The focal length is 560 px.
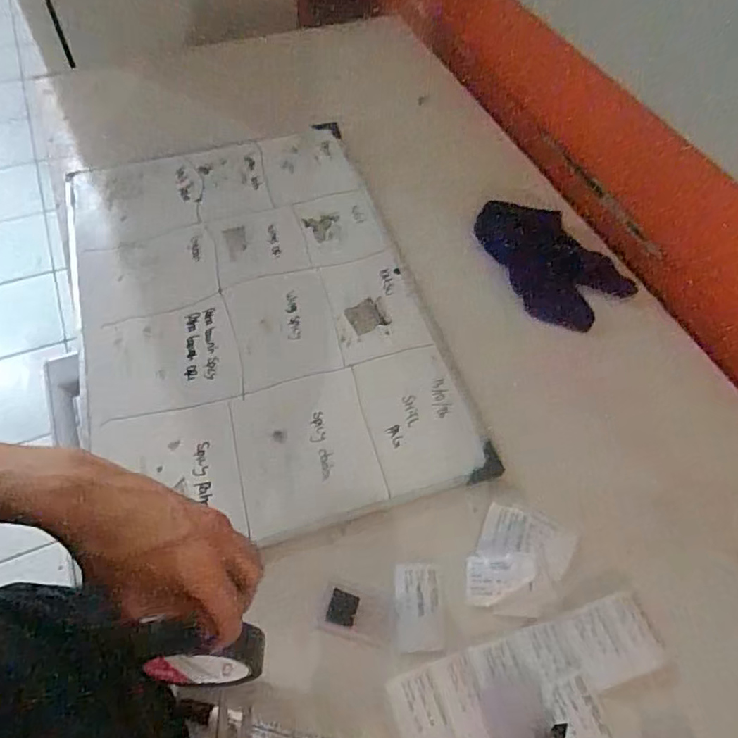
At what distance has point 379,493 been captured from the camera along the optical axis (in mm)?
535

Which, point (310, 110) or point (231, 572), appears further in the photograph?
point (310, 110)

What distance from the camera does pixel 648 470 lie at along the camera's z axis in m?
0.576

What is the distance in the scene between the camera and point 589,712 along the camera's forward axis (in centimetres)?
44.5

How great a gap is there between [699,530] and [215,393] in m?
0.496

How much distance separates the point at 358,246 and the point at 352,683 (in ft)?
1.577

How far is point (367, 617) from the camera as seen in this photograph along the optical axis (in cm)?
47.8

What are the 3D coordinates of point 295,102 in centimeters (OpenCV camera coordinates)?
(-13.1, -47.5, 99.6)

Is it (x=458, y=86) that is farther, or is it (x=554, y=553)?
(x=458, y=86)

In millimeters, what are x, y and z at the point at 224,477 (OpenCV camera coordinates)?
(-141, 106, 545)

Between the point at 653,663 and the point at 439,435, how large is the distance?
0.262 metres

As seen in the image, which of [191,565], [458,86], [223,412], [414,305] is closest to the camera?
[191,565]

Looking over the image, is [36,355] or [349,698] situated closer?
[349,698]

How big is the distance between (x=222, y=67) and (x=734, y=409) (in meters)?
0.906

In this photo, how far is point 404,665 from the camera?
457 mm

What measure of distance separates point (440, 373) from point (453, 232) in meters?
0.218

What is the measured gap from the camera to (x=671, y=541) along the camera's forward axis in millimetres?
530

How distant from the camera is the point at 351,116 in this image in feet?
3.150

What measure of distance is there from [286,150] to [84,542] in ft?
1.993

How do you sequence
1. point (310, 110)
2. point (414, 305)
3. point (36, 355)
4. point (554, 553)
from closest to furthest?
point (554, 553) → point (414, 305) → point (310, 110) → point (36, 355)

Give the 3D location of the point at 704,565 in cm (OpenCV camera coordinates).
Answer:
(30.8, 18.0, 51.2)

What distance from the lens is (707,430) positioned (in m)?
0.576

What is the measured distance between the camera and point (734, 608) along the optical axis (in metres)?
0.492
